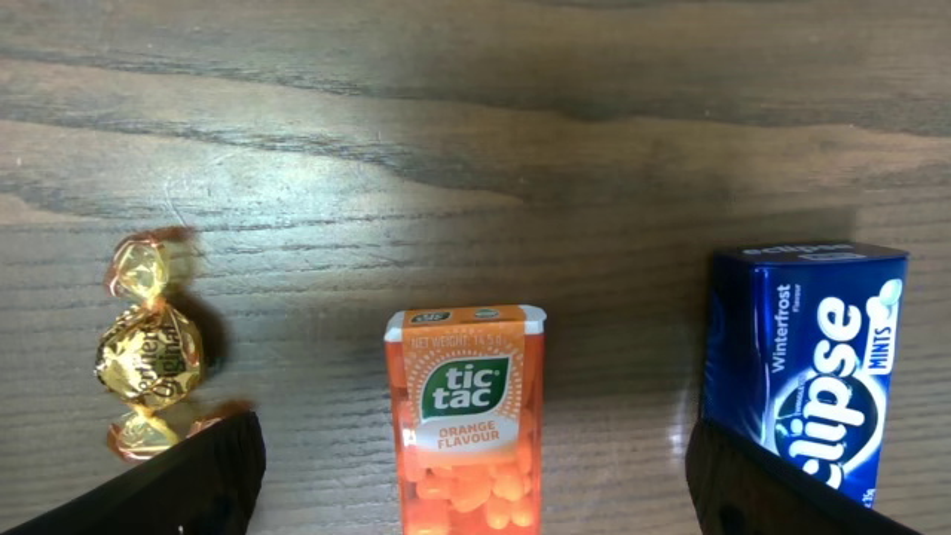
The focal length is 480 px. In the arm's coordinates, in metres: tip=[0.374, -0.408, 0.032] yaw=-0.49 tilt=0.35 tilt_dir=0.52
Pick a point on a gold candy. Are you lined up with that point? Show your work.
Gold candy: at (149, 357)
Spot straight below the gripper: (456, 407)
Gap right in the picture ≈ -0.073 m
Gap up in the picture ≈ 0.011 m
Picture right, in the arm's axes = (cos(yaw), sin(yaw)) = (cos(-0.49), sin(-0.49)) = (0.882, -0.471)
Picture up, in the arm's axes = (-sin(yaw), cos(yaw)) = (0.471, 0.882)
Move = gap right * picture right + gap up * picture up = -0.073 * (0.882, -0.471) + 0.011 * (0.471, 0.882) = (-0.059, 0.044) m
Goal = tip + move = (0.374, -0.408) + (-0.059, 0.044) = (0.315, -0.364) m
Distance to move = sqrt((-0.059)^2 + 0.044^2) = 0.074 m
Lined up (within 0.02 m)? 0.074 >= 0.02, so no
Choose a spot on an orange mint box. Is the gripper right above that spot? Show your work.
Orange mint box: at (467, 430)
Spot straight below the gripper: (456, 407)
Gap right in the picture ≈ 0.003 m
Gap up in the picture ≈ -0.005 m
Picture right, in the arm's axes = (cos(yaw), sin(yaw)) = (cos(-0.49), sin(-0.49)) = (0.882, -0.471)
Picture up, in the arm's axes = (-sin(yaw), cos(yaw)) = (0.471, 0.882)
Move = gap right * picture right + gap up * picture up = 0.003 * (0.882, -0.471) + (-0.005) * (0.471, 0.882) = (0.000, -0.006) m
Goal = tip + move = (0.374, -0.408) + (0.000, -0.006) = (0.374, -0.414) m
Distance to move = sqrt(0.000^2 + (-0.006)^2) = 0.006 m
Lined up (within 0.02 m)? 0.006 < 0.02, so yes
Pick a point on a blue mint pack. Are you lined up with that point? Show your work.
Blue mint pack: at (812, 364)
Spot straight below the gripper: (456, 407)
Gap right in the picture ≈ 0.084 m
Gap up in the picture ≈ 0.011 m
Picture right, in the arm's axes = (cos(yaw), sin(yaw)) = (cos(-0.49), sin(-0.49)) = (0.882, -0.471)
Picture up, in the arm's axes = (-sin(yaw), cos(yaw)) = (0.471, 0.882)
Move = gap right * picture right + gap up * picture up = 0.084 * (0.882, -0.471) + 0.011 * (0.471, 0.882) = (0.079, -0.030) m
Goal = tip + move = (0.374, -0.408) + (0.079, -0.030) = (0.453, -0.438) m
Distance to move = sqrt(0.079^2 + (-0.030)^2) = 0.085 m
Lined up (within 0.02 m)? 0.085 >= 0.02, so no
